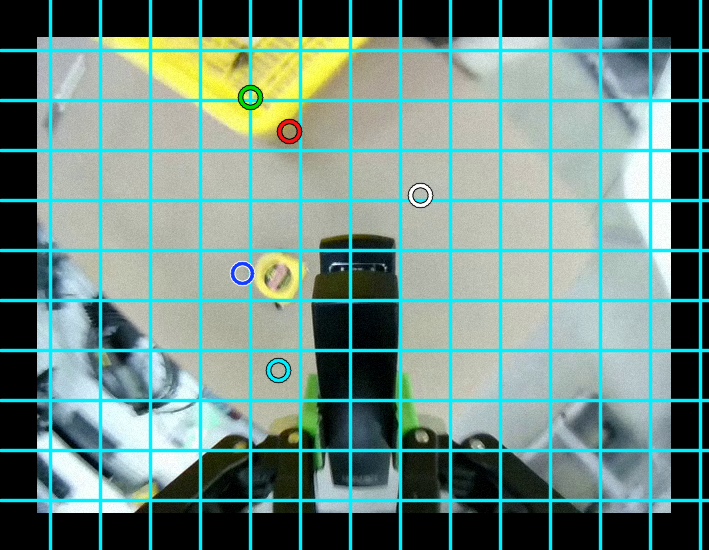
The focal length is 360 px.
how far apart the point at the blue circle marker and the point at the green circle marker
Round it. approximately 24 cm
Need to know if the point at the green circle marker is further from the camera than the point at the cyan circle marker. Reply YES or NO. NO
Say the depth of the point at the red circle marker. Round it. approximately 45 cm
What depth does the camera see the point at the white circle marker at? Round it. approximately 46 cm
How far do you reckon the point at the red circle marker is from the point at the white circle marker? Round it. approximately 19 cm
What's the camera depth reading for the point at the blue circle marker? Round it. approximately 49 cm
